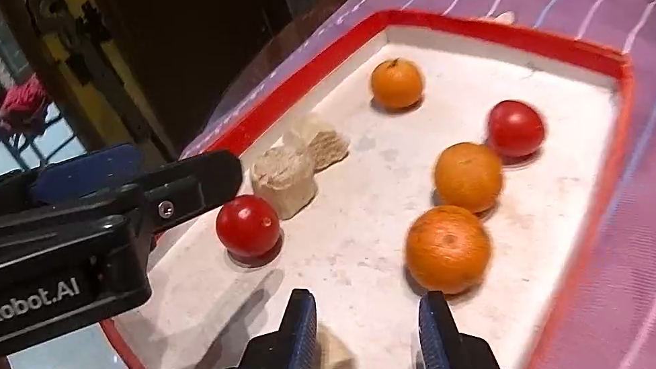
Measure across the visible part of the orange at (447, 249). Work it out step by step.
Real span ≈ 3.3 cm
Opposite edges: (405, 241), (489, 257)
Span in pixels = sqrt((489 - 405)^2 + (257 - 241)^2) = 86 px
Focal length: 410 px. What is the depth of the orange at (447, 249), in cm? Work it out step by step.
Distance from the camera = focal length * real span / span in pixels = 410 * 3.3 / 86 = 15.7 cm
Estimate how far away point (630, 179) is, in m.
0.187
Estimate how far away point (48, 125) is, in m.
1.480
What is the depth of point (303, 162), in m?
0.208
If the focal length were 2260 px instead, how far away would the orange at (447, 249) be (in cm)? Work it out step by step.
Distance from the camera = focal length * real span / span in pixels = 2260 * 3.3 / 86 = 86.7 cm
